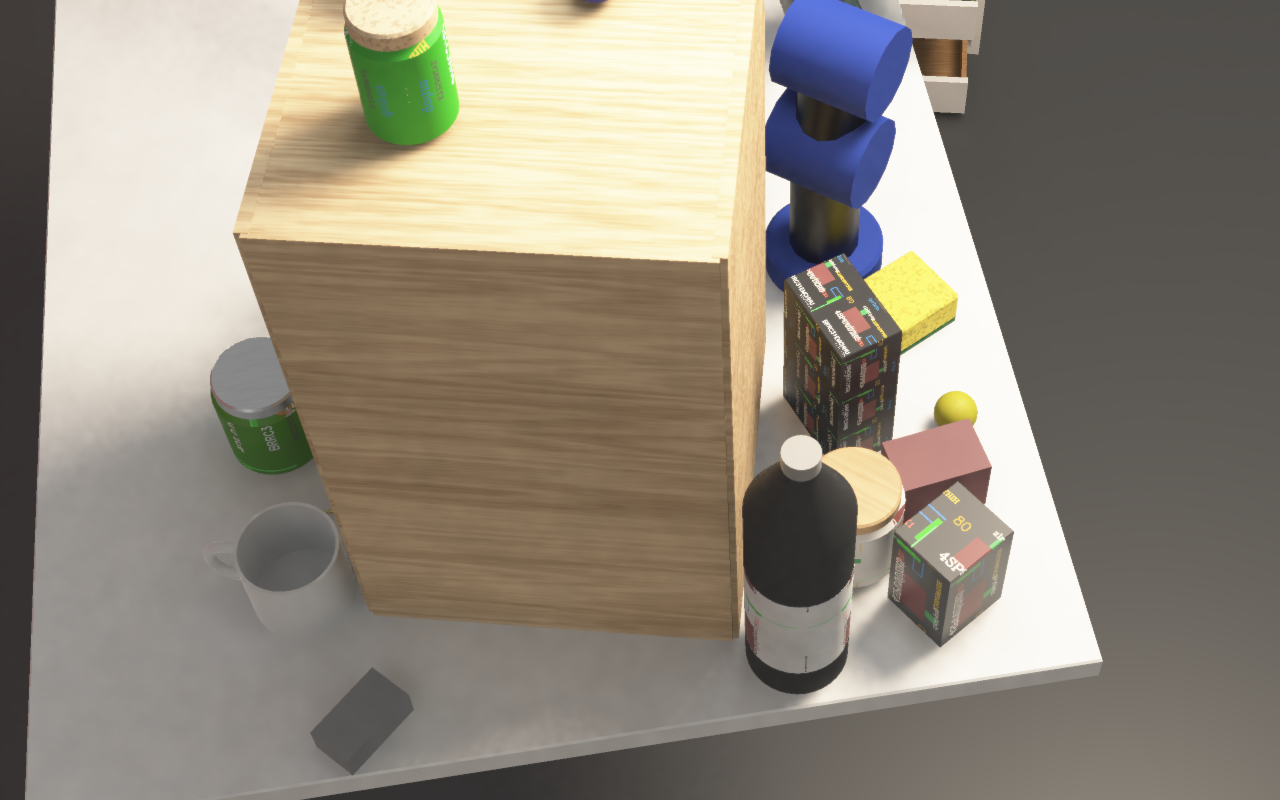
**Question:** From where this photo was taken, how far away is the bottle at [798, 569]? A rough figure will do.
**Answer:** 147 cm

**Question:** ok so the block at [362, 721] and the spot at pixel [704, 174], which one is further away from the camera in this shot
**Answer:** the block at [362, 721]

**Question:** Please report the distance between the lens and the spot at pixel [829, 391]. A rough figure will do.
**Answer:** 169 cm

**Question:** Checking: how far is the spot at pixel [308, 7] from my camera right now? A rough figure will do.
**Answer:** 140 cm

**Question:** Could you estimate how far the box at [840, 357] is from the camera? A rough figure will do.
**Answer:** 163 cm

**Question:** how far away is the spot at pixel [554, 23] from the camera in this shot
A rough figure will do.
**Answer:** 137 cm

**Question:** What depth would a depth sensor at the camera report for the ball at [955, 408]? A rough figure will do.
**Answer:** 176 cm

